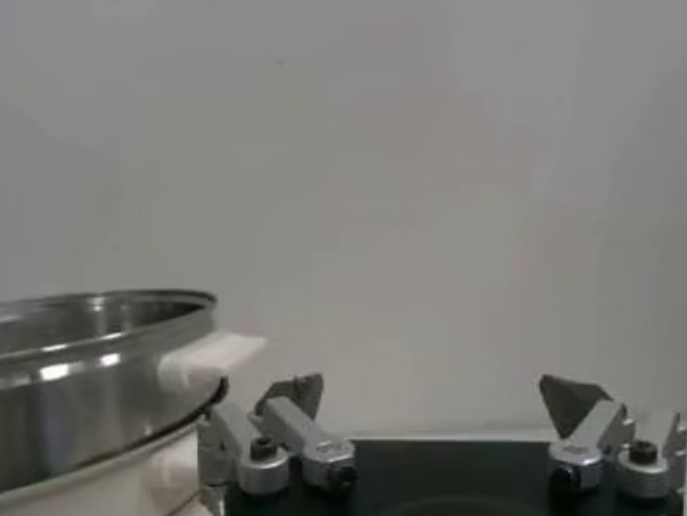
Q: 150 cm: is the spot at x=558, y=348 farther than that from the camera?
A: No.
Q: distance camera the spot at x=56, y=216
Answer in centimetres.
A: 76.6 cm.
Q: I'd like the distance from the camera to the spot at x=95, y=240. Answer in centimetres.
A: 75.8 cm.
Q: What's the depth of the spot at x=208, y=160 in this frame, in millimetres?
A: 719 mm.
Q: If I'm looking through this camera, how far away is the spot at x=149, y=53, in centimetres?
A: 72.4 cm.
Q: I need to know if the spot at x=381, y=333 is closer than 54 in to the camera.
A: Yes.
